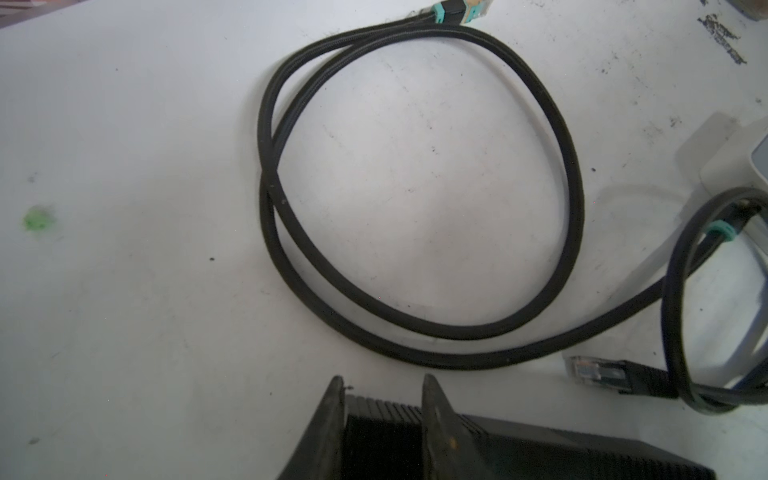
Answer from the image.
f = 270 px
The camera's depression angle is 74°.
